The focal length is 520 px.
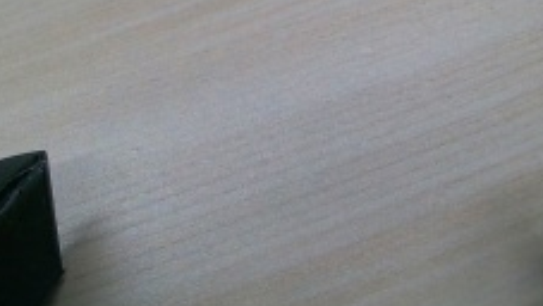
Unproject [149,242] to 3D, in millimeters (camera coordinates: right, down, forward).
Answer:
(-24, 17, 100)

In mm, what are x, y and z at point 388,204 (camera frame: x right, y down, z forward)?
(23, 10, 104)

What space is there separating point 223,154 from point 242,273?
0.025 metres

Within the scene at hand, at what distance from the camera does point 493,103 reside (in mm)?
114

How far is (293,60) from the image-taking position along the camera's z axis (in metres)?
0.118

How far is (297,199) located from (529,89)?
0.058m

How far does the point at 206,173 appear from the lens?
10.6 centimetres

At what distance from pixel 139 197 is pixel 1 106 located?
0.039 m

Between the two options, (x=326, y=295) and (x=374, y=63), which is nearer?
(x=326, y=295)

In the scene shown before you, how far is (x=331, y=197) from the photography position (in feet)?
0.342

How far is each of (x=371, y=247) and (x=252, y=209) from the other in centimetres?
2.4

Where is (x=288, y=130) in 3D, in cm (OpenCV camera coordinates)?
(0.3, -0.5, 11.0)

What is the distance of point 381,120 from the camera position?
0.112m

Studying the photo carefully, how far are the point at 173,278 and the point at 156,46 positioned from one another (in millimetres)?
54

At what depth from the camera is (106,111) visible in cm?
11.2

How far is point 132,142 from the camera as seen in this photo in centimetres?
10.9

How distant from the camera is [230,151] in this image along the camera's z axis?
0.108 metres

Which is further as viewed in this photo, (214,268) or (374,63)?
(374,63)

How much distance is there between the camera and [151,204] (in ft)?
0.339
